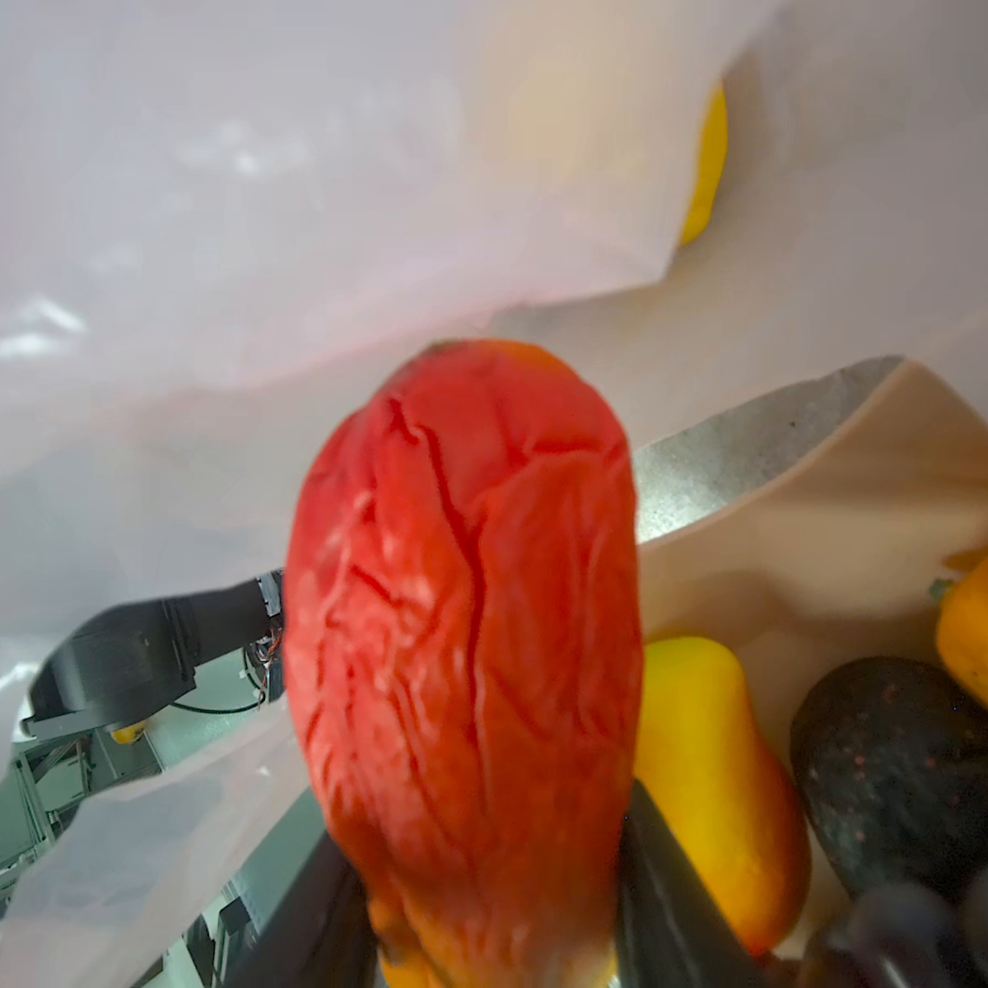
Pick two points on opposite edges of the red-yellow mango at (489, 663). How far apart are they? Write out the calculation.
Actual span ≈ 4.8 cm
Edges: (284, 663), (644, 663)
Span in the image = 644 - 284 = 360 px
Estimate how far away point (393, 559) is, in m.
0.065
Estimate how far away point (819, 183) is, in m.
0.150
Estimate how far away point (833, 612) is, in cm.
14.5
